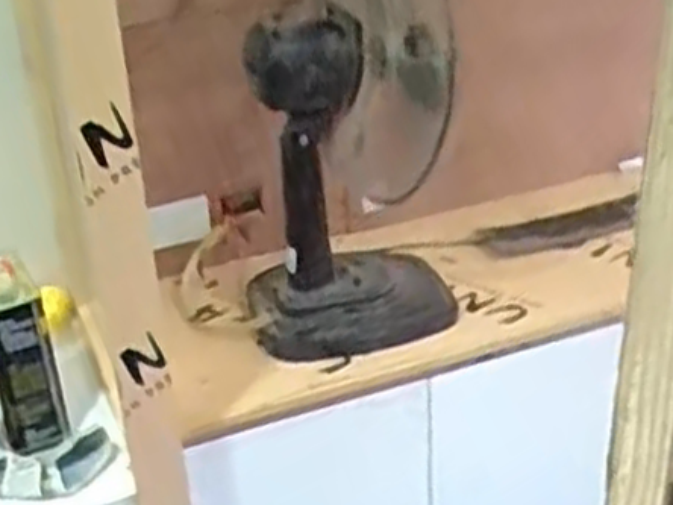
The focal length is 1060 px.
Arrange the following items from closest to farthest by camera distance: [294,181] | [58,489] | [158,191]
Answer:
[58,489] → [294,181] → [158,191]

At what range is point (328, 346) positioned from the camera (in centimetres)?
161.9

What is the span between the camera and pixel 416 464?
1662 mm

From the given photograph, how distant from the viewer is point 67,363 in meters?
1.82

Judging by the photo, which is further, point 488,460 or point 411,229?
point 411,229

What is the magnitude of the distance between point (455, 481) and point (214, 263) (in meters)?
0.54

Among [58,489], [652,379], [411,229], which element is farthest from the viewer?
[411,229]

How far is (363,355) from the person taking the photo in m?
1.61

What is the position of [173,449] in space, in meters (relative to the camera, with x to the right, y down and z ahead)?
(-0.216, 0.261, 1.399)

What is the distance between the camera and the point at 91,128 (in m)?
1.12

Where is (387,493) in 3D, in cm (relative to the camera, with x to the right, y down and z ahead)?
(8.0, 37.9, 167.1)

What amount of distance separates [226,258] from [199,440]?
1.263 ft

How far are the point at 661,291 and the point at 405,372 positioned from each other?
4.642ft

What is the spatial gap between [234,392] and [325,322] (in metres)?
0.18

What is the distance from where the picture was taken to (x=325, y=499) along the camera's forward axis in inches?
64.77

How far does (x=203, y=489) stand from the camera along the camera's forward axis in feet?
5.14

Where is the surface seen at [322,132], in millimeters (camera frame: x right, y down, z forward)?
(-22, -178, 1584)

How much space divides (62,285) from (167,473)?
1.560 feet

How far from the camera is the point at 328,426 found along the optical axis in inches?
62.88

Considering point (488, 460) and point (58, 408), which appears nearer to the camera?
point (58, 408)

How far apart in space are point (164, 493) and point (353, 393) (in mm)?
322

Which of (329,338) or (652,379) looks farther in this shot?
(329,338)

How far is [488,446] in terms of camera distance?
1677mm
